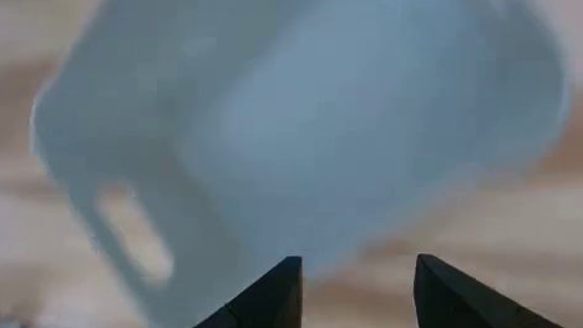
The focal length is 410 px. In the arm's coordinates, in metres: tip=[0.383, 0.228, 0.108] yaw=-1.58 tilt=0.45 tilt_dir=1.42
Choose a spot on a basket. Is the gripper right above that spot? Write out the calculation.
Basket: at (305, 115)
Where the gripper would land: (438, 181)
Gap right in the image ≈ -0.074 m
Gap up in the image ≈ 0.031 m
Image right, in the arm's axes = (cos(yaw), sin(yaw)) = (cos(-1.58), sin(-1.58)) = (-0.009, -1.000)
Image up, in the arm's axes = (-sin(yaw), cos(yaw)) = (1.000, -0.009)
Move = gap right × image right + gap up × image up = -0.074 × (-0.009, -1.000) + 0.031 × (1.000, -0.009) = (0.032, 0.074) m
New position = tip + move = (0.383, 0.228) + (0.032, 0.074) = (0.415, 0.302) m
Distance to move = √(0.032² + 0.074²) = 0.081 m
Lined up (within 0.02 m)? 0.081 ≥ 0.02, so no
